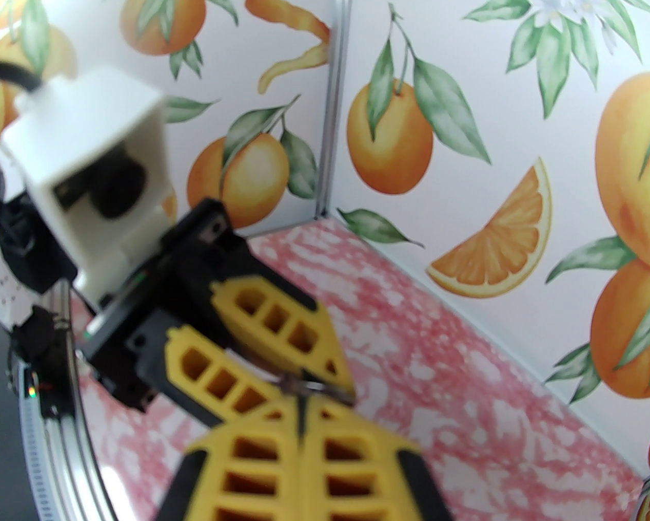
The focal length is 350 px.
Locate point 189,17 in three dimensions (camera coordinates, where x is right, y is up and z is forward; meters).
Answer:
(-0.269, 0.493, 0.517)

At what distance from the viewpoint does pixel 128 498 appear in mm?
297

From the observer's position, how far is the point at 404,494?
0.153 ft

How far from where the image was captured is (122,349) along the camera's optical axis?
0.365 feet

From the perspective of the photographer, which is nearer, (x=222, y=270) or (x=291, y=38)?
(x=222, y=270)

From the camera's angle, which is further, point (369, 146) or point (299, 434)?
point (369, 146)

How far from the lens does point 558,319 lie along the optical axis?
1.632 ft

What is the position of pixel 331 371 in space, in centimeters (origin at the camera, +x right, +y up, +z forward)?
(0.3, -4.0, 11.9)

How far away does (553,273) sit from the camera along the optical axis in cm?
49.4

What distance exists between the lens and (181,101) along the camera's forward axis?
623mm

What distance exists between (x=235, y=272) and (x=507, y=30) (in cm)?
60.4

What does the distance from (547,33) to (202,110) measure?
0.708 meters

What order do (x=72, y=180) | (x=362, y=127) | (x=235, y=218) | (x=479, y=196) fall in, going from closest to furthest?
(x=72, y=180)
(x=479, y=196)
(x=362, y=127)
(x=235, y=218)

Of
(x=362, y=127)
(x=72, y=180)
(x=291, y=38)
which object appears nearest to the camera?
(x=72, y=180)

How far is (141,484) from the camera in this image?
1.049 ft

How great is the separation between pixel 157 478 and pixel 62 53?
744 mm

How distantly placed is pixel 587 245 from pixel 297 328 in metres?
0.536

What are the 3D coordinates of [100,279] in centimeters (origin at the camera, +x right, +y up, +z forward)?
(-10.3, -1.0, 13.2)

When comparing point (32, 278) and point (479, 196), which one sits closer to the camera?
point (32, 278)

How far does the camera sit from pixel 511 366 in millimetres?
556

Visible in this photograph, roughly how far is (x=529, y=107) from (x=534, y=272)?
288 mm

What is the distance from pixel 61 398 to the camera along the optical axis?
1.244ft

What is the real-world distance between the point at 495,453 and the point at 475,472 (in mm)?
50
